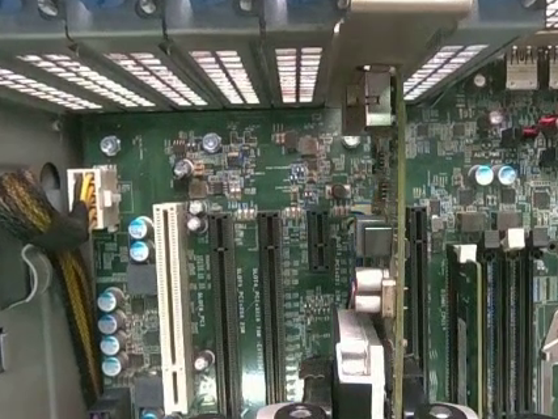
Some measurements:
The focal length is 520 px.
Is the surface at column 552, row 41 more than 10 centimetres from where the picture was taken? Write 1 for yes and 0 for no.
1
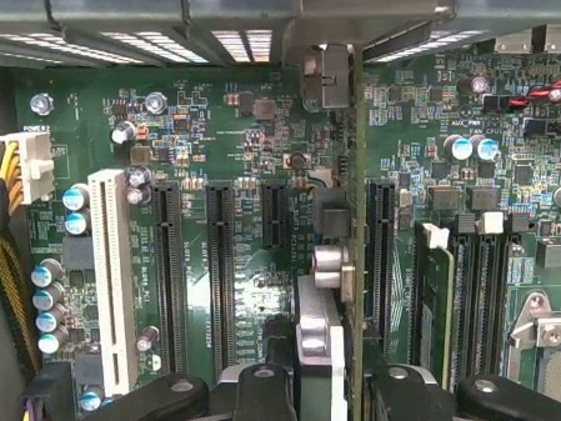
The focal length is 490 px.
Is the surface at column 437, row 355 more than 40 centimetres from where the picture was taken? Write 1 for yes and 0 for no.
0
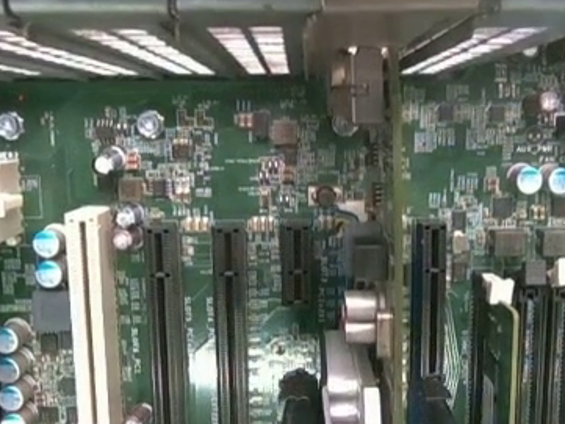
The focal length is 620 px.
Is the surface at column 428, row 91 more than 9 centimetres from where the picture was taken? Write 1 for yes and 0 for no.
1
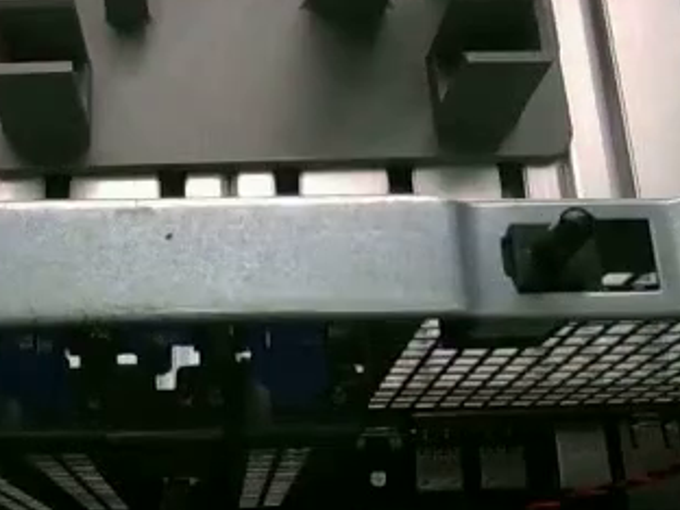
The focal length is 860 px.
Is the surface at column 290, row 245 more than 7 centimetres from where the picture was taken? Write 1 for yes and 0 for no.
1
